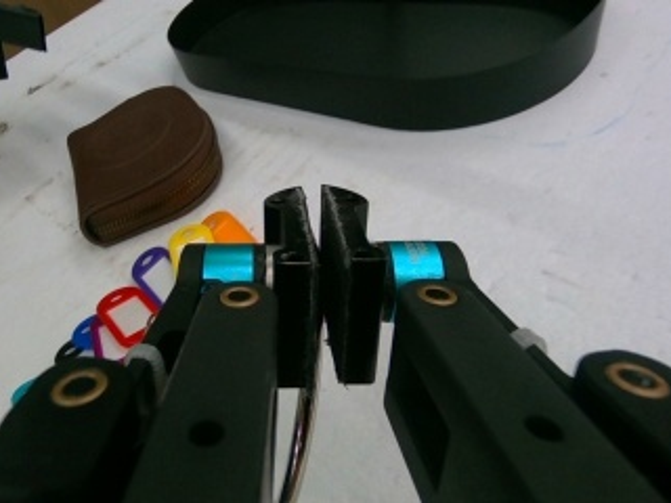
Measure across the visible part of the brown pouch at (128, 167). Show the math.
Physical span: about 8.1 cm
Opposite edges: (76, 189), (214, 132)
Span in the image = sqrt((214 - 76)^2 + (189 - 132)^2) = 149 px
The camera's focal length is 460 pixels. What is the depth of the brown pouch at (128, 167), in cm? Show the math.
Distance from the camera = focal length * physical span / span in the image = 460 * 8.1 / 149 = 25.0 cm
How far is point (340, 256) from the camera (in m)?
0.085
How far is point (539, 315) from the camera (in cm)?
15.3
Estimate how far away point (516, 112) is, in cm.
21.9
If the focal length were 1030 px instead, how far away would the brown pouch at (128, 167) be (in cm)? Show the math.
Distance from the camera = focal length * physical span / span in the image = 1030 * 8.1 / 149 = 56.0 cm
